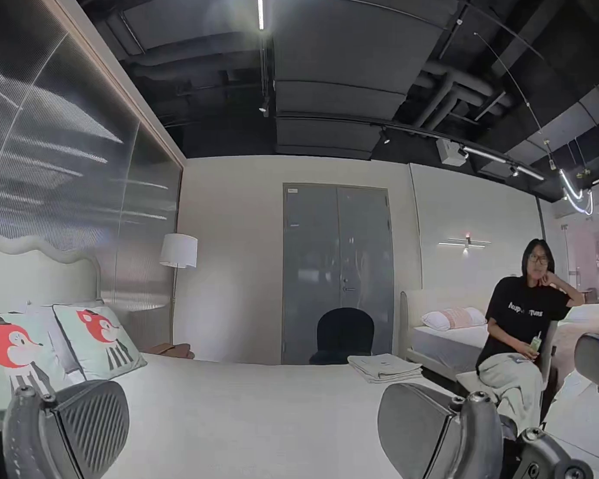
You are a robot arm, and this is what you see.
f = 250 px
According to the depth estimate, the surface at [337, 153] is 3.26 metres from the camera.
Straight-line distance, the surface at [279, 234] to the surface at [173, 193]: 1.45 metres.
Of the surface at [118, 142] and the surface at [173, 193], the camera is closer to the surface at [118, 142].
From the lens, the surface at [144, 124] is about 2.01 metres away.
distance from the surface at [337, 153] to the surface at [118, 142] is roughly 2.62 metres
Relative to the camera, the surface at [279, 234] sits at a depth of 3.01 metres.
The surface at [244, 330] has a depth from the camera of 2.69 metres.
